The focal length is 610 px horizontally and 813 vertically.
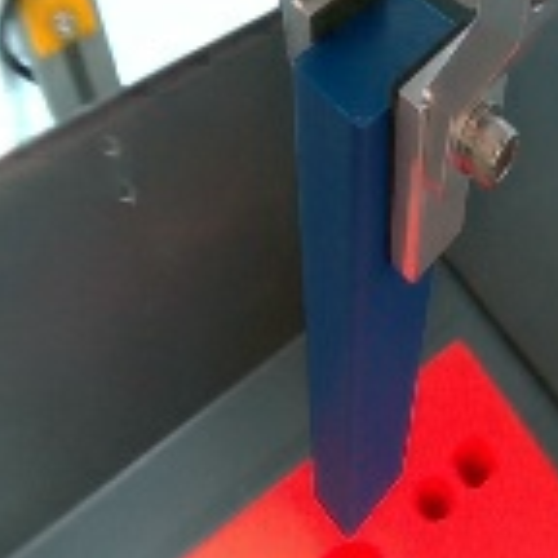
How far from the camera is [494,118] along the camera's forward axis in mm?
112

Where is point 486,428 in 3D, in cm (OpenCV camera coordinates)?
(10.5, 5.7, 29.3)

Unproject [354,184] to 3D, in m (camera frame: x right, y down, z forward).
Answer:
(0.016, -0.015, 0.125)

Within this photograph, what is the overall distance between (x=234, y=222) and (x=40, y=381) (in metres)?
0.116

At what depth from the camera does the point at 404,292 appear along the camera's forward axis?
0.528 feet

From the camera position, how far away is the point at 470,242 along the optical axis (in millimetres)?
393

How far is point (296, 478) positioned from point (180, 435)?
100mm

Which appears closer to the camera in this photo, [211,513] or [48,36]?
[48,36]

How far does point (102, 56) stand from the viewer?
33.4 cm

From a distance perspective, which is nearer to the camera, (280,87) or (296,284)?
(280,87)

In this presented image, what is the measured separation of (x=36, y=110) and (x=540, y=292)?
30.8 centimetres

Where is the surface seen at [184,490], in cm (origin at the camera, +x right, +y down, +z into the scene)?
(-5.3, 9.1, 35.0)

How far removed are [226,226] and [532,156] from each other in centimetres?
19.1

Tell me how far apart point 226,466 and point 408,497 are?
117 millimetres

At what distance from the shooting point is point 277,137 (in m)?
0.337

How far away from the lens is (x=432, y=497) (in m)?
0.291

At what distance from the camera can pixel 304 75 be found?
0.407ft

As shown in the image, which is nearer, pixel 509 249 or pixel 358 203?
pixel 358 203

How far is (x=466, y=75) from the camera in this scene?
0.110 m

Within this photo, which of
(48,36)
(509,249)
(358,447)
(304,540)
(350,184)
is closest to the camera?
(350,184)

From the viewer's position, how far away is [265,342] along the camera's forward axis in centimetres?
38.2

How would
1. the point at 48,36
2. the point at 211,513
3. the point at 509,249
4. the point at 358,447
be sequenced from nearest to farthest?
1. the point at 358,447
2. the point at 48,36
3. the point at 211,513
4. the point at 509,249

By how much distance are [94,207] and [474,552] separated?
0.217m
